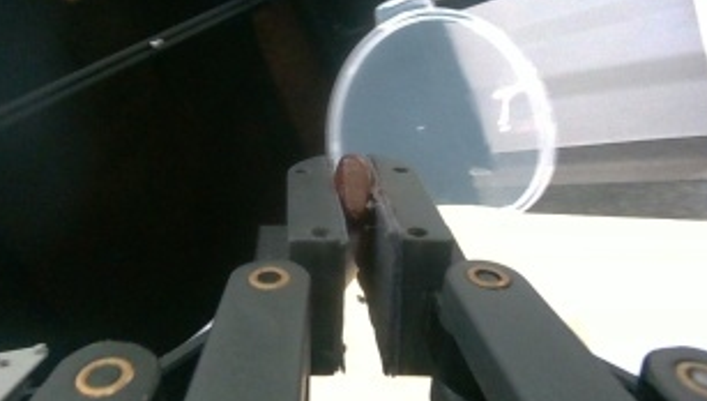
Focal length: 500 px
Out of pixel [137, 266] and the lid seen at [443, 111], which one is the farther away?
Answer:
Pixel [137, 266]
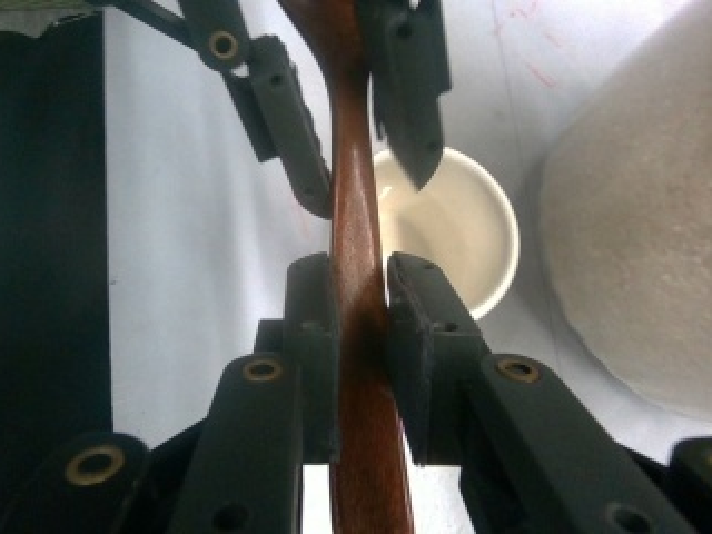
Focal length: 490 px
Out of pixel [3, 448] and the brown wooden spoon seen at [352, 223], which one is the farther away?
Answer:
Pixel [3, 448]
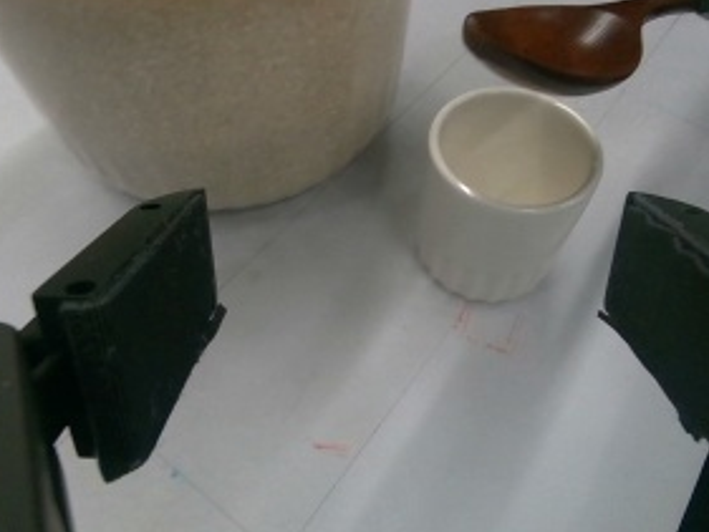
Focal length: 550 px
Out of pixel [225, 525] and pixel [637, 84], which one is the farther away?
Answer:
Pixel [637, 84]
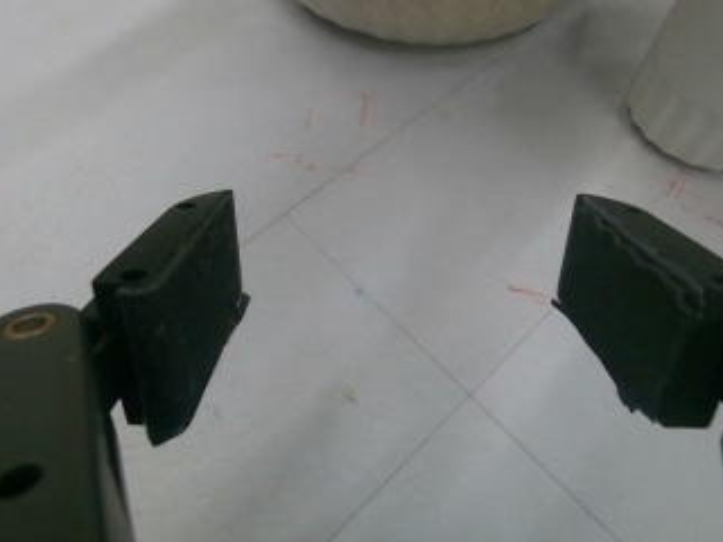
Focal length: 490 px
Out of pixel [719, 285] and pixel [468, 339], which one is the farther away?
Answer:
Pixel [468, 339]
